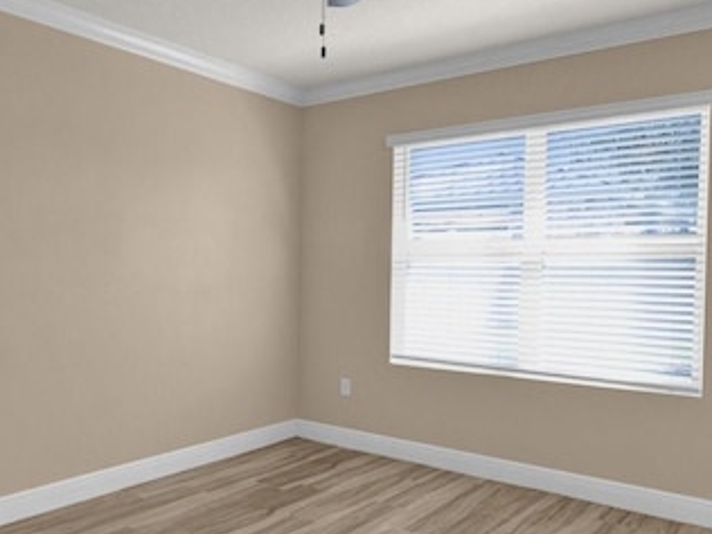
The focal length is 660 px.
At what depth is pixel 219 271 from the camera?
430cm

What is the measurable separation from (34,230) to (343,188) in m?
2.30

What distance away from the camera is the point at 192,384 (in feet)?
13.4

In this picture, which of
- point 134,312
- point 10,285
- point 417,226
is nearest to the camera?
point 10,285

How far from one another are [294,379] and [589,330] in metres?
2.09

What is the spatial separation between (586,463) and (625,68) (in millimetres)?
2166

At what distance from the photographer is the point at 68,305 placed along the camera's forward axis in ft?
10.9

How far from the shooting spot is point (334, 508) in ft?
11.6

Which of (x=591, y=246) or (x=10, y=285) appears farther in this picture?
(x=591, y=246)

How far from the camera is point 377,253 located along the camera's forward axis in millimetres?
4680

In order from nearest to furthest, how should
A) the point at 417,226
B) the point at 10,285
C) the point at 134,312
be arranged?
1. the point at 10,285
2. the point at 134,312
3. the point at 417,226

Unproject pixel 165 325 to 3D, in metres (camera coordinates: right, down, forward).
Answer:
(-1.17, 0.36, 3.90)

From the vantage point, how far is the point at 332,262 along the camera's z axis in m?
4.88

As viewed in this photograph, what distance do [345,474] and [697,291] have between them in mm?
2162

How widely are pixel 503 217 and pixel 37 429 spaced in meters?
2.95

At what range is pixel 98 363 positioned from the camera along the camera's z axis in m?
3.48

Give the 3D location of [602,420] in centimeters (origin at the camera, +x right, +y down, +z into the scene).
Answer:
(131, 84, 389)

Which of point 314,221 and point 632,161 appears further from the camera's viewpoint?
point 314,221

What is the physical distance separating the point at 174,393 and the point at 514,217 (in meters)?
2.34

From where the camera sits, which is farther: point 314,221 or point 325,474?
point 314,221

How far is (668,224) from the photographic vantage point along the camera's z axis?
3.72 m

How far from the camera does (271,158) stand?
474cm

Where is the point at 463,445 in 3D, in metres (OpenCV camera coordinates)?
(0.64, 1.12, 4.31)
